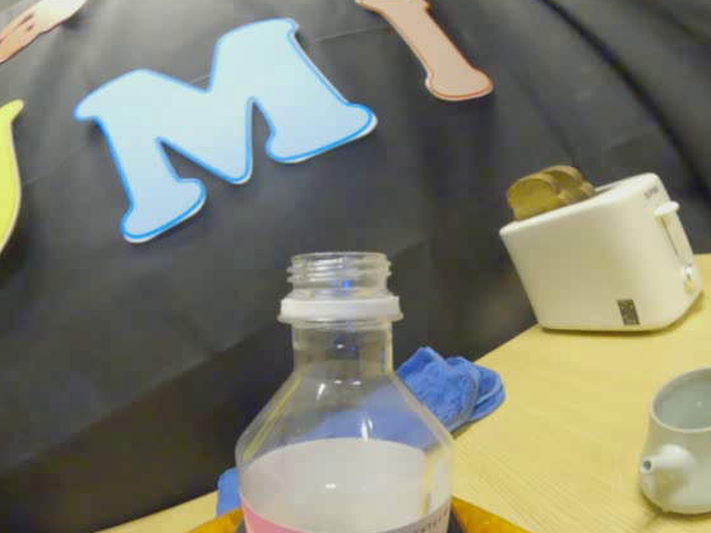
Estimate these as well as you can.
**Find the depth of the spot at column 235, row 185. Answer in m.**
About 0.529 metres

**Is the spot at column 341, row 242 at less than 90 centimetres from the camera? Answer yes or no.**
Yes

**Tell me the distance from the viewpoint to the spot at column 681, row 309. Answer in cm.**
About 34.1 centimetres

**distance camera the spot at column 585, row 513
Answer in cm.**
About 18.1 centimetres

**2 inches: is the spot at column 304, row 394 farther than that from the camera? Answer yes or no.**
Yes

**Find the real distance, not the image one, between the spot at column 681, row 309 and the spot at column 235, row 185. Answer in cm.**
About 57.4 centimetres

